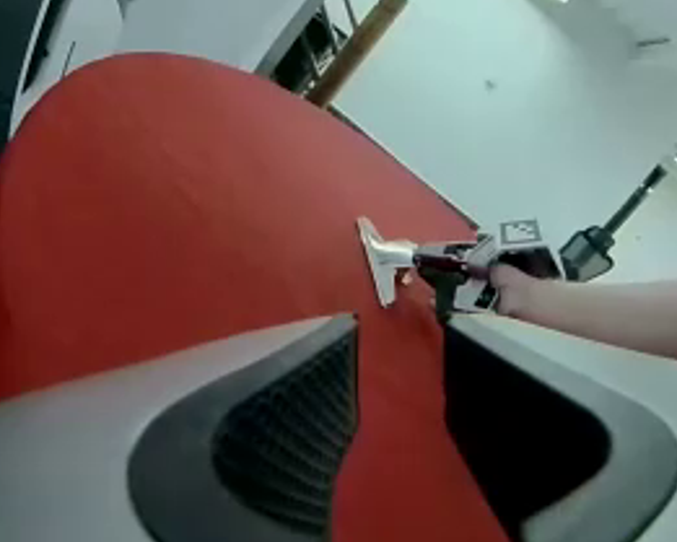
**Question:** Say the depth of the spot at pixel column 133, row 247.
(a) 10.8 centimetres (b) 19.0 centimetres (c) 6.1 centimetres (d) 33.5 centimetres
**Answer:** (d) 33.5 centimetres

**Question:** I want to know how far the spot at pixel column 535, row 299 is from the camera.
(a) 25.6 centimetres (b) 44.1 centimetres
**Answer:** (b) 44.1 centimetres

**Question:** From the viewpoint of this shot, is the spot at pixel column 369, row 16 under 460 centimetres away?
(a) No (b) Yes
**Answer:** (b) Yes

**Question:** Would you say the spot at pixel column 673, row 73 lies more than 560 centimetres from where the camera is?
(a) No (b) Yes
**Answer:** (a) No

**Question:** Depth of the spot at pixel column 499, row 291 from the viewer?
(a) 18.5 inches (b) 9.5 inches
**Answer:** (a) 18.5 inches

